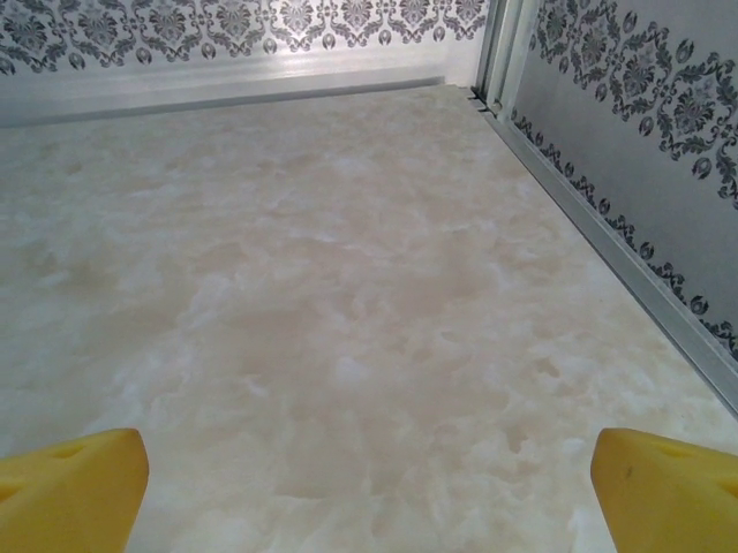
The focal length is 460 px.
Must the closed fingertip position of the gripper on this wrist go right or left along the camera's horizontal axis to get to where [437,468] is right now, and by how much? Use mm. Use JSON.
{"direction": "right", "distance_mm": 31}

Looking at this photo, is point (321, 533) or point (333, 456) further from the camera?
point (333, 456)

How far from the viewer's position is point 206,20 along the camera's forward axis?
0.421 meters

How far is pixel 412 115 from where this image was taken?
443mm

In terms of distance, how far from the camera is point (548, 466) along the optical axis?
213 mm

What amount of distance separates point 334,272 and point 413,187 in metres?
0.111

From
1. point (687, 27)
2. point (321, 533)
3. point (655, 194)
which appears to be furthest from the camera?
point (655, 194)

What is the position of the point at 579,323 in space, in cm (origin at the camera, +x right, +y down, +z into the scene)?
(12.6, 2.5, 27.1)

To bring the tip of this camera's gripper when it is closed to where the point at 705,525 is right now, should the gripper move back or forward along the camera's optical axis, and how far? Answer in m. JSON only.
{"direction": "back", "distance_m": 0.029}

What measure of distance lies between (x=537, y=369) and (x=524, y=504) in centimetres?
7.4

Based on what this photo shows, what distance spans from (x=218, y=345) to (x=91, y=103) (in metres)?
0.341

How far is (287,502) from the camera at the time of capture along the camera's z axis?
20.0cm

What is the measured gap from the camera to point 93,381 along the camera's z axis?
0.239 m

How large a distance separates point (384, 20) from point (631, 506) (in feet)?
1.603

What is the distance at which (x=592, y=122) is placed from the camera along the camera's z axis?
15.95 inches

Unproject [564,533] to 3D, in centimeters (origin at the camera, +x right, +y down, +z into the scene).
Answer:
(8.4, 10.9, 19.3)

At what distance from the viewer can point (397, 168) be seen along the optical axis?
380 mm

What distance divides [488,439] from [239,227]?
217mm

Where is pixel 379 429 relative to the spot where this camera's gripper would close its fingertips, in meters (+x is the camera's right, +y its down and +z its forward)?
(0.005, 0.038, 0.131)

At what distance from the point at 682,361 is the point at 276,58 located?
1.431 feet

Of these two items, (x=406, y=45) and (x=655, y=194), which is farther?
(x=406, y=45)

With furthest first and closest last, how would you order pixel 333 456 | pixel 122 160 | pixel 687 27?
1. pixel 122 160
2. pixel 687 27
3. pixel 333 456

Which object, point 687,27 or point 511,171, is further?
point 511,171

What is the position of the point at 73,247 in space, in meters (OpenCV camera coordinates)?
(-0.203, -0.024, 0.308)

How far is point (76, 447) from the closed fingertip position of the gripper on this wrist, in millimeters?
55

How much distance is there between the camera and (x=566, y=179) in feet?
1.460

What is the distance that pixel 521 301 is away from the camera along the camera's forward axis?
283mm
